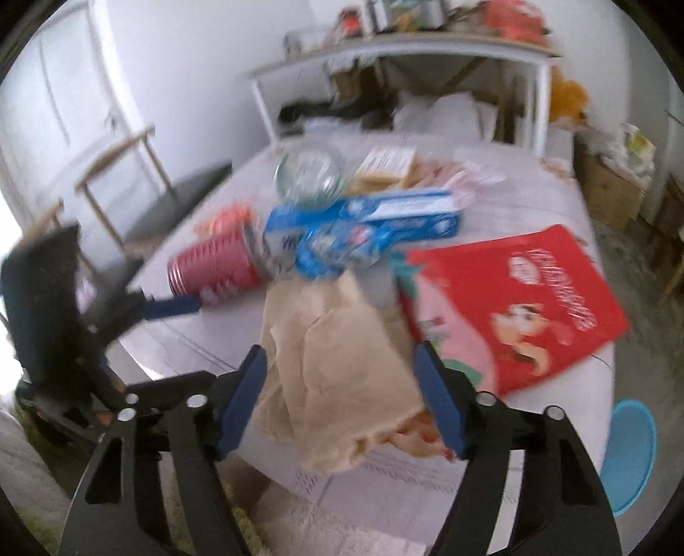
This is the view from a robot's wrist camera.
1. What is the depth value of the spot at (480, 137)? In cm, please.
100.4
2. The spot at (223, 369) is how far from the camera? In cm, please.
21.0
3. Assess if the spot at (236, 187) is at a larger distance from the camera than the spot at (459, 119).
no
